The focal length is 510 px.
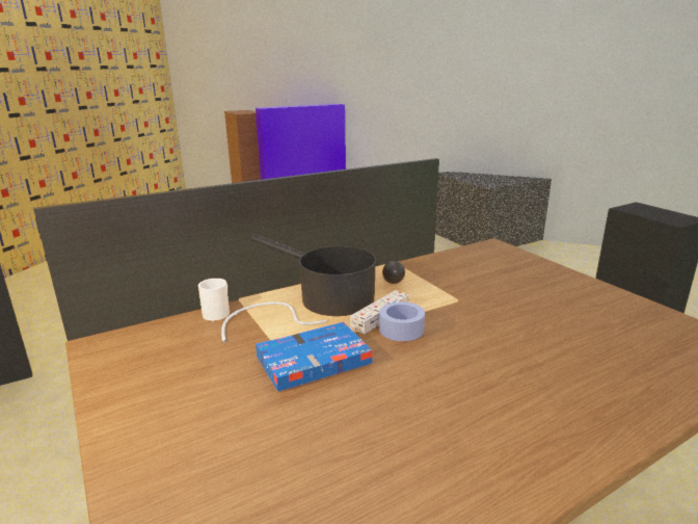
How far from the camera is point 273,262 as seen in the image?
1.784 metres

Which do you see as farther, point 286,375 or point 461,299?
point 461,299

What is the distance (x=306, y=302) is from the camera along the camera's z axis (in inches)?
51.43

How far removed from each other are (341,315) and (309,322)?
89mm

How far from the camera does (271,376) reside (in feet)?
3.344

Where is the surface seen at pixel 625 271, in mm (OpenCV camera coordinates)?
(1256, 45, 2240)

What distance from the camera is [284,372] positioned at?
3.272ft

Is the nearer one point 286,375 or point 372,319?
point 286,375

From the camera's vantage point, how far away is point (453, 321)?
124.3 centimetres

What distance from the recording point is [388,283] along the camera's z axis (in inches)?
57.31

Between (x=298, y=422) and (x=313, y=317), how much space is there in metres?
0.389

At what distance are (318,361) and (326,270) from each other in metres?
0.436

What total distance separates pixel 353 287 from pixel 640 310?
2.458 feet

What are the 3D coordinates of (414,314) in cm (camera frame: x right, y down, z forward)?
(15.9, 12.7, 121.5)

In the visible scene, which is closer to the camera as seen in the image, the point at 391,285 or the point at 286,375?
the point at 286,375

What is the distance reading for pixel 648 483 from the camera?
1.623m

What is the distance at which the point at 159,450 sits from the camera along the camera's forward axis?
0.857m
